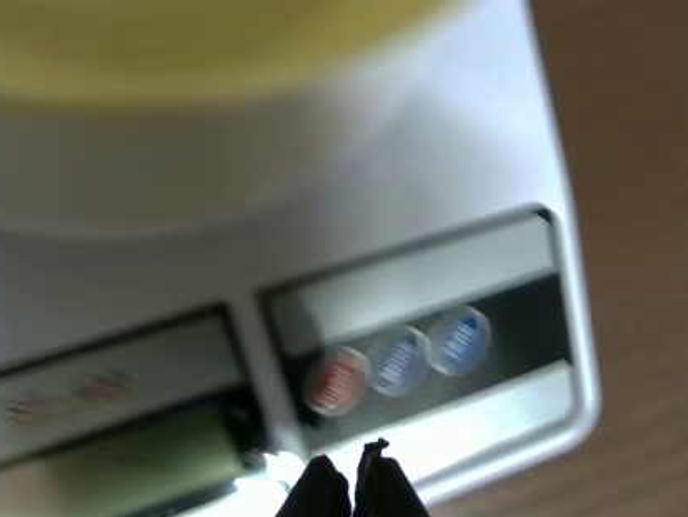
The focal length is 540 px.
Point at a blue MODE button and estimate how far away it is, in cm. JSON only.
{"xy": [460, 336], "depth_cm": 12.1}
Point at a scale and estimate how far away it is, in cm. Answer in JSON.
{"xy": [87, 394], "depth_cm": 10.4}
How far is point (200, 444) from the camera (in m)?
0.111
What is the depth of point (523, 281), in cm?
12.2
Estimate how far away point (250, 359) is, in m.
0.110
